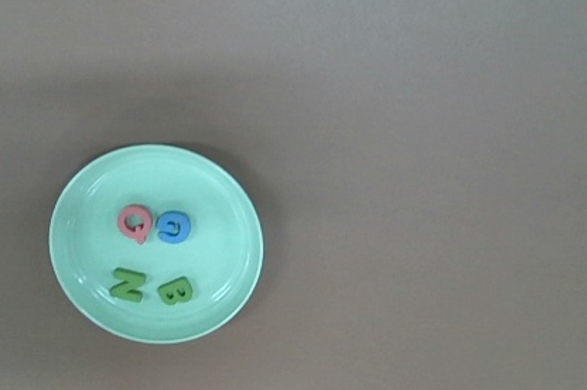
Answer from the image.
Q1. The green plate near (156, 243) width, in centimeters?
A1. 20 centimeters

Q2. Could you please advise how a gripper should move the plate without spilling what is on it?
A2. Please grip it gently by the rim and keep it level while moving it slowly.

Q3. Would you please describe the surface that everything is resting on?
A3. It is a plain, flat, greyish-brown surface.

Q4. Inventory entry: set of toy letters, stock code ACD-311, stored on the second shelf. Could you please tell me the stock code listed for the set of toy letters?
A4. The stock code listed for the set of toy letters is ACD-311.

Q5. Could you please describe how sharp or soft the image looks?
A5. Slightly soft and grainy

